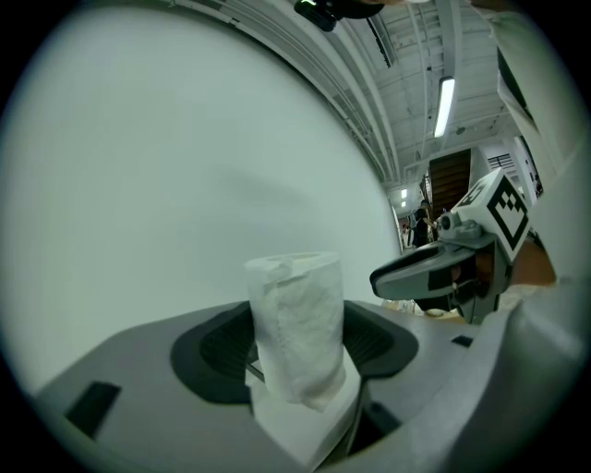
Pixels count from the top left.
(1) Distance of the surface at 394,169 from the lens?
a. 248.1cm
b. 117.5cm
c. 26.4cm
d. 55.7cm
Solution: a
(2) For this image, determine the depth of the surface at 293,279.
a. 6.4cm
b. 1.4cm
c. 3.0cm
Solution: a
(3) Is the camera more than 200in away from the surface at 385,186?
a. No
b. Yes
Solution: a
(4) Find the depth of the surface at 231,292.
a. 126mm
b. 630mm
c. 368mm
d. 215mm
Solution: d
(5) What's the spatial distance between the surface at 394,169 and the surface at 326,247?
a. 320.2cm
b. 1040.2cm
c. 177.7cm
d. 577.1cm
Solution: a
